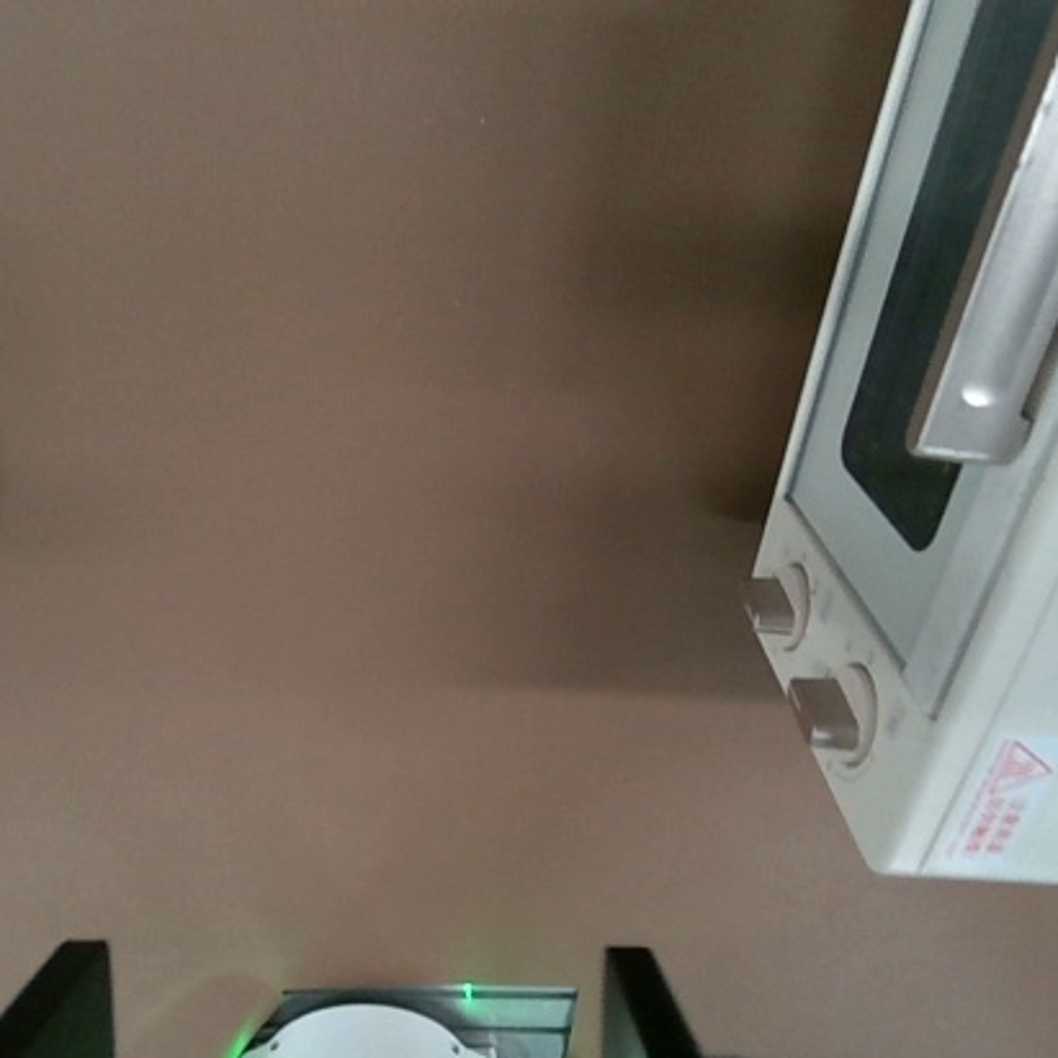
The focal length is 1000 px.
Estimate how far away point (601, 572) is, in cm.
50.1
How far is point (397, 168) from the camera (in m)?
0.398
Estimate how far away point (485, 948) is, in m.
0.652
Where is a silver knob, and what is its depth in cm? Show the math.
Pixel: (827, 722)
Endpoints: (806, 679), (842, 750)
Apparent size = sqrt((842 - 806)**2 + (750 - 679)**2) = 80 px
Actual size ~ 3.0 cm
Distance = focal length * actual size / apparent size = 1000 * 3.0 / 80 = 37.5 cm
